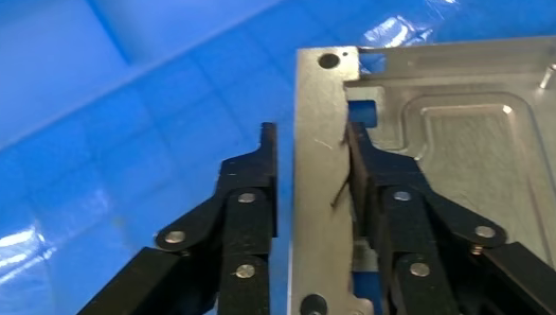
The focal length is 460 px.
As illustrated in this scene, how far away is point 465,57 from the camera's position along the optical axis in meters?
0.23

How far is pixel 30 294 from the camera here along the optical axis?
0.25 meters

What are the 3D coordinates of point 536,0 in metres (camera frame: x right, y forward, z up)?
(0.172, 0.296, 0.104)

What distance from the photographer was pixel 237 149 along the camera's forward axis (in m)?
0.27

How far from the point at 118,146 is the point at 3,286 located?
98 mm

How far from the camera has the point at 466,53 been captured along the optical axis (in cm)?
22.5

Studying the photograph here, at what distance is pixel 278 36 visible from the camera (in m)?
0.32

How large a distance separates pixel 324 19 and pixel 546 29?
14.3cm

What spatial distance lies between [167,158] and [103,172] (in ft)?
0.14

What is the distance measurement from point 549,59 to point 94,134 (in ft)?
0.89

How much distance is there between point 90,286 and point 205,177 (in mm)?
83

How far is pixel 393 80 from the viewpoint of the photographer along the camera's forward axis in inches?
9.30

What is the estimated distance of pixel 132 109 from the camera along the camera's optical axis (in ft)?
1.01

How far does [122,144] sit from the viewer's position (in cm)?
29.3

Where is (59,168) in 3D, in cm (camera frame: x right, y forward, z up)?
(-13.8, 29.2, -0.6)

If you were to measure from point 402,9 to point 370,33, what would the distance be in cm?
3.2

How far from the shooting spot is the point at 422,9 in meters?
0.31

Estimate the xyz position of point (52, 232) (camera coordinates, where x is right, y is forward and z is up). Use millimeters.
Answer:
(-130, 268, -43)
